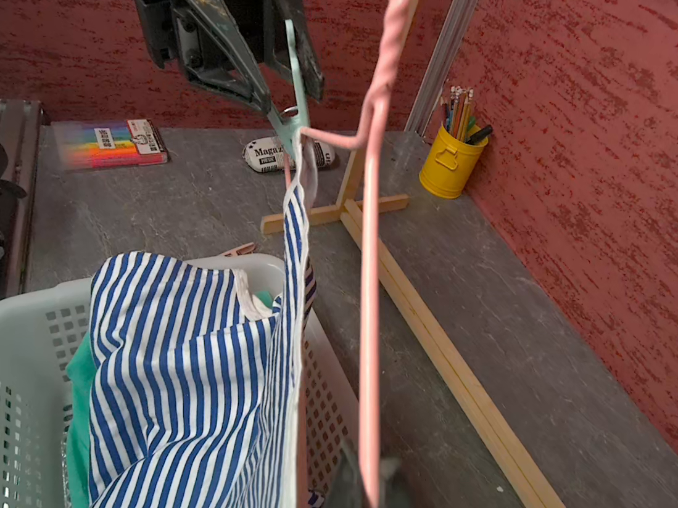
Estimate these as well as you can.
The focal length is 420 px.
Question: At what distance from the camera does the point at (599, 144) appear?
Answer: 59.1 centimeters.

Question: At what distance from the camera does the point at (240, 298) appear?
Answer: 35.6 centimeters.

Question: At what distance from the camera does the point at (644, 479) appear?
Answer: 49.6 centimeters.

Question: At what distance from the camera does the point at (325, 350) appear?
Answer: 38.7 centimeters.

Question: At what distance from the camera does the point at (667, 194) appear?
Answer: 51.6 centimeters.

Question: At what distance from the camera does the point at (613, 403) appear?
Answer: 56.4 centimeters.

